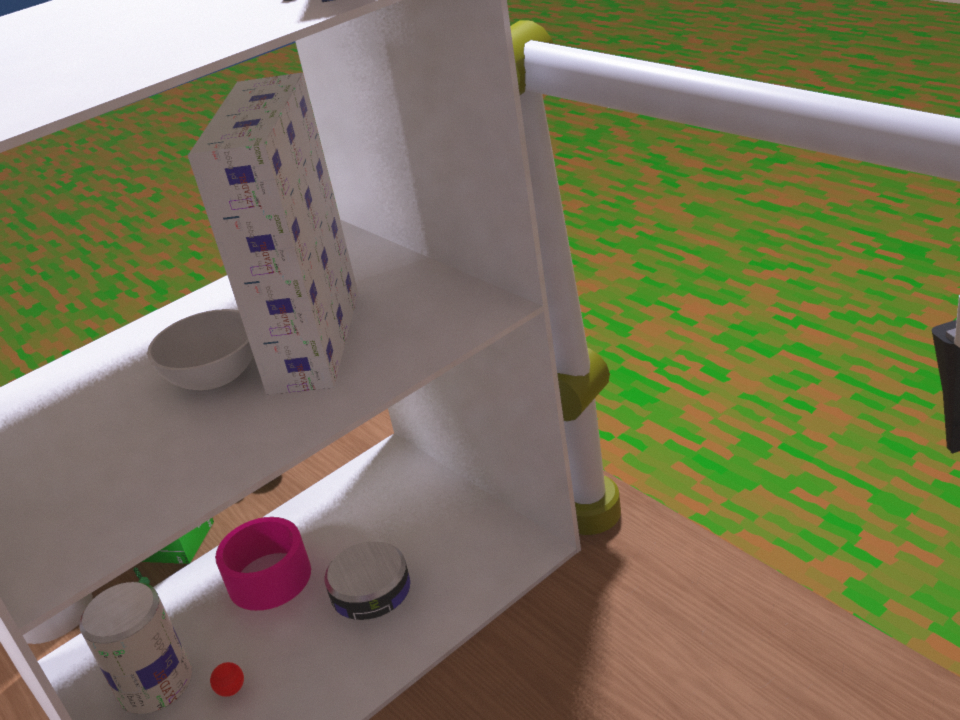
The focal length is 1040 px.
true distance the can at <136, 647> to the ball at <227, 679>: 9.1 cm
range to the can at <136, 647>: 94.5 cm
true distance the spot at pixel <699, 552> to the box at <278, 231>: 55.7 cm
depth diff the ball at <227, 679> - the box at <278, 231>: 19.5 cm
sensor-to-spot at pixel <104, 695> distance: 102.2 cm
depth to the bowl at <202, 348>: 93.0 cm
